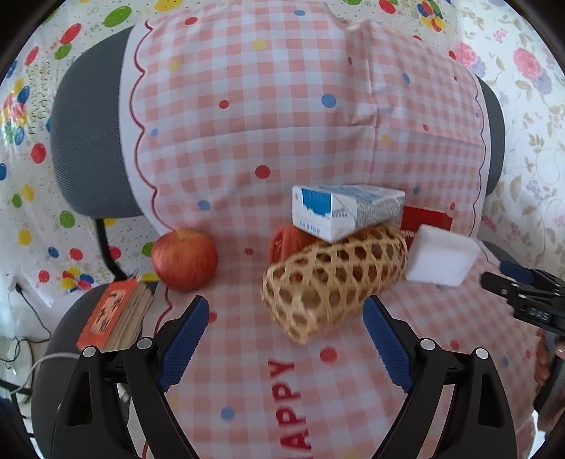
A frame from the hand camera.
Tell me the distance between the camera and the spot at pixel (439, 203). About 29.5 cm.
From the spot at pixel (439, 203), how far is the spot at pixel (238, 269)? They're about 33.6 cm apart.
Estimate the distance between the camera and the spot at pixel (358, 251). I'd say 17.4 cm.
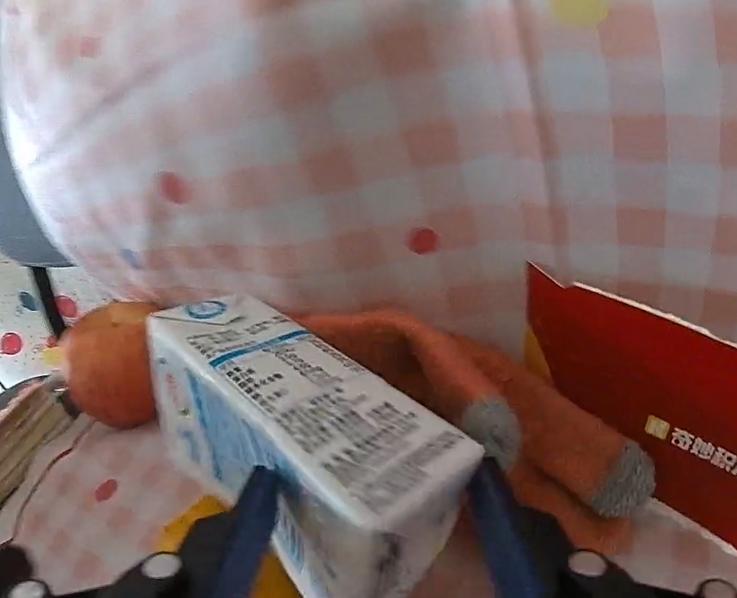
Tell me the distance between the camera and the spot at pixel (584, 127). About 11.0 cm.
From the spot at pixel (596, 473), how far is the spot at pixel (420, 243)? They're about 9.4 cm apart.
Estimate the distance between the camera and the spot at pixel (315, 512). I'd say 9.5 cm.
